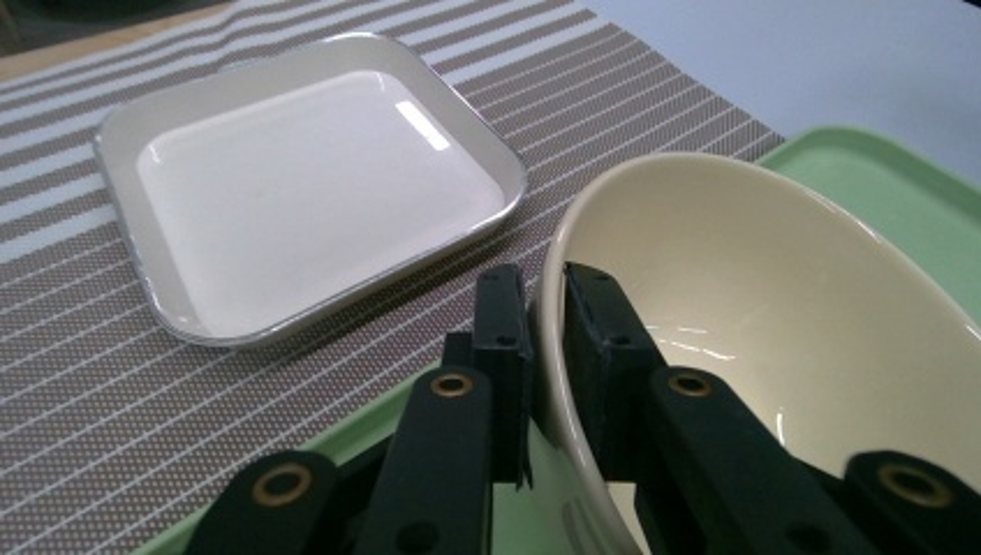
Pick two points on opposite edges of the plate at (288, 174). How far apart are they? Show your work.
Actual size ~ 15.2 cm
Opposite edges: (127, 247), (483, 121)
Size in pixels = sqrt((483 - 127)**2 + (247 - 121)**2) = 378 px
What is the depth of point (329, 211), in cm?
21.7
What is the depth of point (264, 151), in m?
0.237
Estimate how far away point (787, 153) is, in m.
0.246
